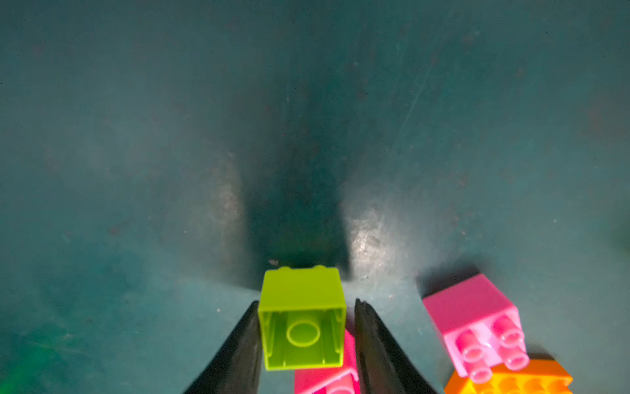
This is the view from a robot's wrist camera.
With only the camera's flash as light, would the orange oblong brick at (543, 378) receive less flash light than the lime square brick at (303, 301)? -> Yes.
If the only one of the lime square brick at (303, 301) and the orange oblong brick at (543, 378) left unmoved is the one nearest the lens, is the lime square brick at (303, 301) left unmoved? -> Yes.
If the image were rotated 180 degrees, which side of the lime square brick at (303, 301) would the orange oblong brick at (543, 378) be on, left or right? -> Left.
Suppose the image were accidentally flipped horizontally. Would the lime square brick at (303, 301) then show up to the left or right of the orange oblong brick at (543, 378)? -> Right.
